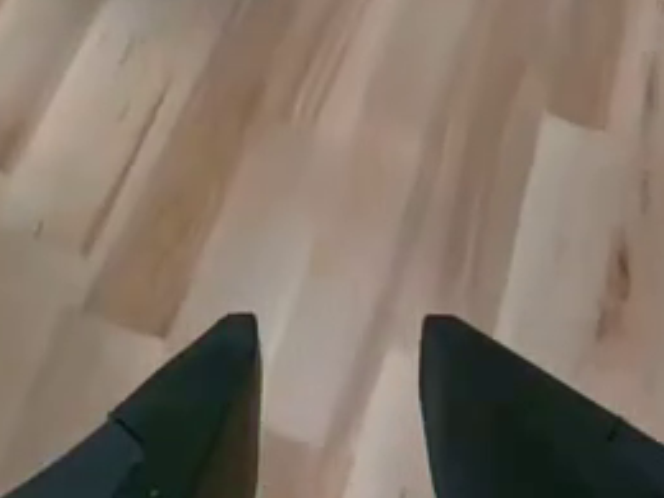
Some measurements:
Can you measure point (363, 37) to point (16, 200)? Give it in mm.
189
Point (24, 42) — depth? Give it in mm.
379
camera to point (128, 241) distance pls
Give it in mm.
355
Camera distance of point (16, 200)? Give it in mm.
351
